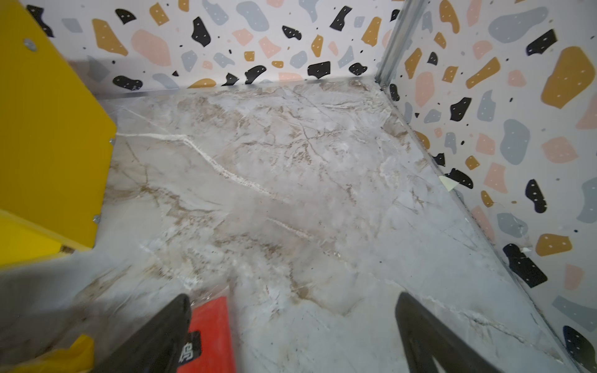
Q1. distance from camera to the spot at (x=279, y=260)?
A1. It's roughly 264 mm from the lens.

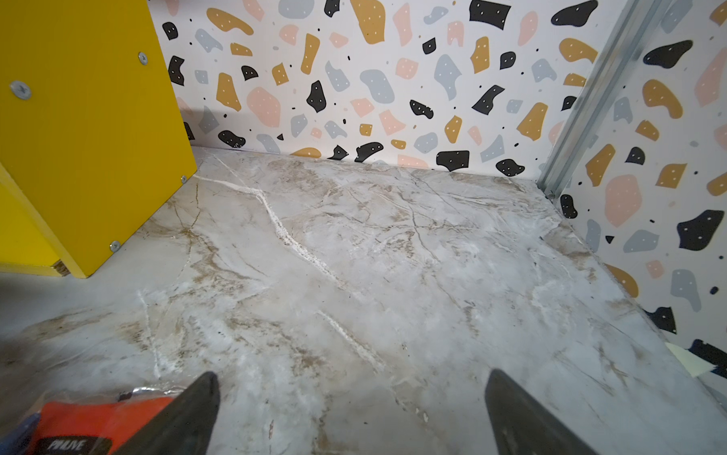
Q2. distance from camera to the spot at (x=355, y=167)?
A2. It's roughly 441 mm from the lens.

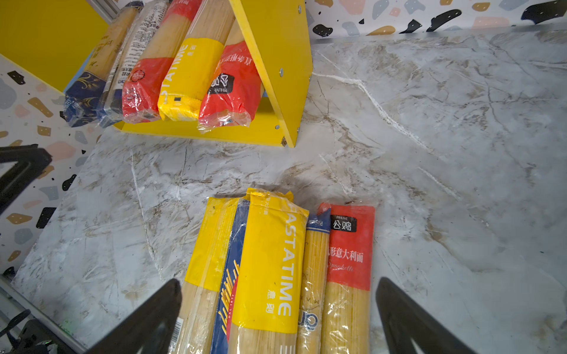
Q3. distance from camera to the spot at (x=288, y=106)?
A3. It's roughly 330 mm from the lens.

